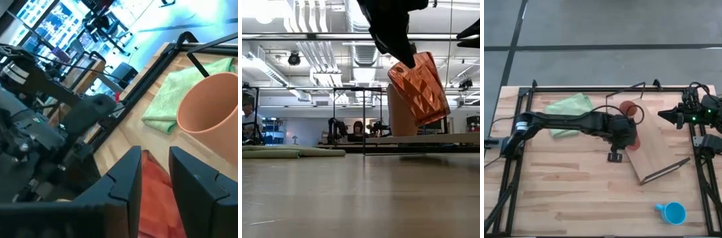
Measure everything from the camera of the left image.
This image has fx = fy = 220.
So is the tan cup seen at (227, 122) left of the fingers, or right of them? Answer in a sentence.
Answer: The tan cup seen at (227, 122) is positioned to the gripper's right.
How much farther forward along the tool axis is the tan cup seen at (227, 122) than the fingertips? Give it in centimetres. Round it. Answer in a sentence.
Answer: Along where the gripper points, the separation between its tips and the tan cup seen at (227, 122) is 10 cm.
